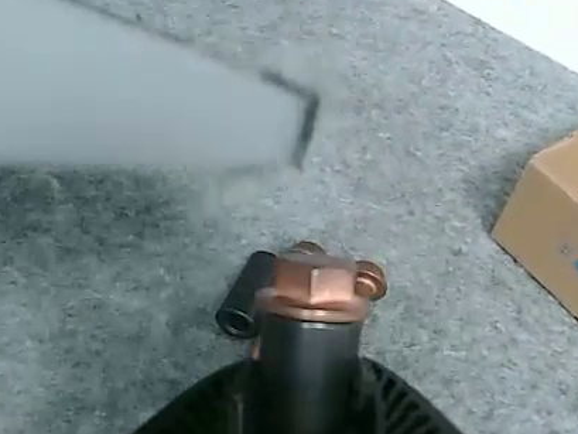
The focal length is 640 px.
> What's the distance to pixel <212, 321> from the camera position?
10.0 inches
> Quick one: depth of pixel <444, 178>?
13.3 inches
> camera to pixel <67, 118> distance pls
3.7 inches
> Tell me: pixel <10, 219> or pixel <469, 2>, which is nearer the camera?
Pixel <10, 219>
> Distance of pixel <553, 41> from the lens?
17.6 inches
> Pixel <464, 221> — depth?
12.4 inches
